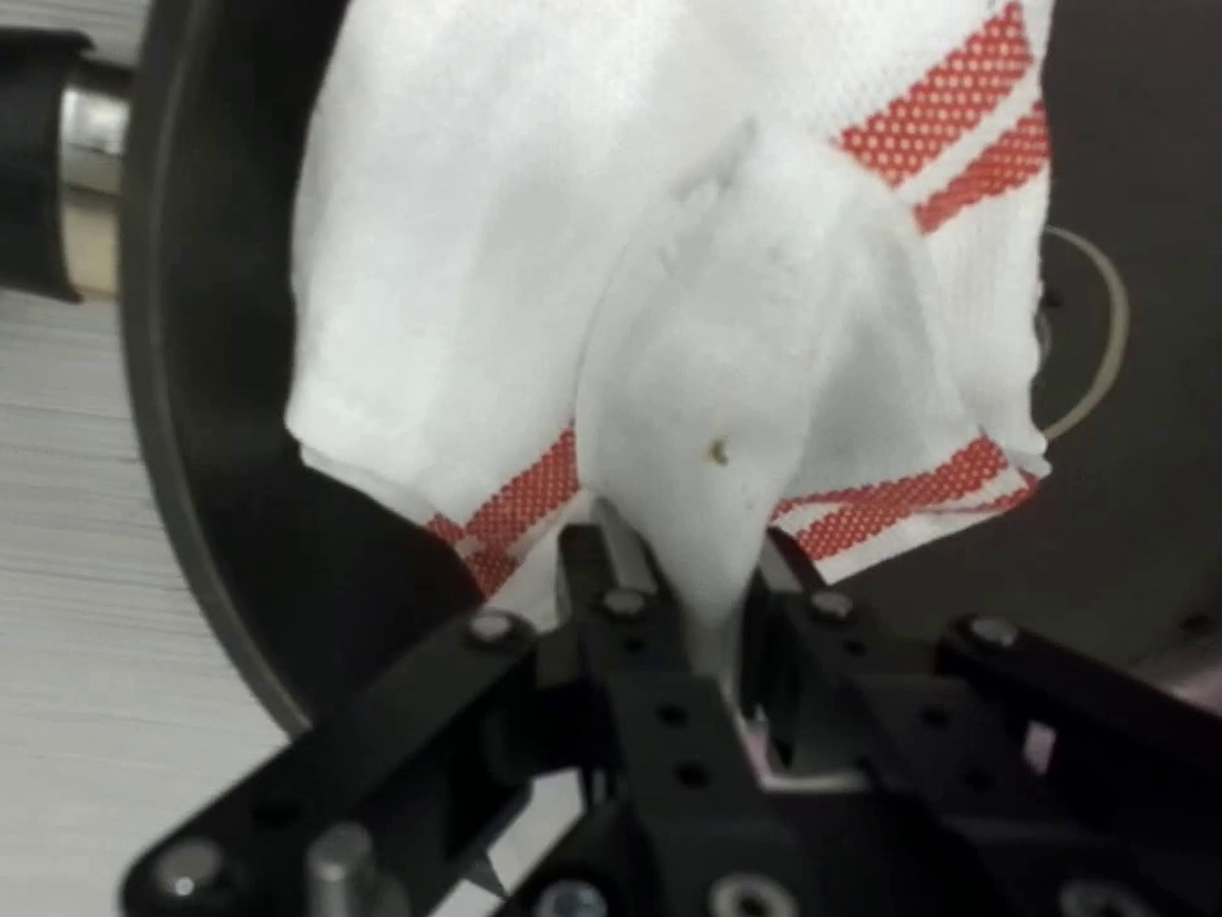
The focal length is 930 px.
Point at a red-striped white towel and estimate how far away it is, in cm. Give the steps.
Position in the image: (668, 227)
Endpoints: (299, 312), (1032, 312)
Size in pixels = 1032 - 299 = 733 px
True size ≈ 12.2 cm
Depth = focal length × true size / size in pixels = 930 × 12.2 / 733 = 15.5 cm
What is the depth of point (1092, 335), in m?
0.194
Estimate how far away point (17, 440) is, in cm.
22.8
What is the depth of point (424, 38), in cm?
14.2
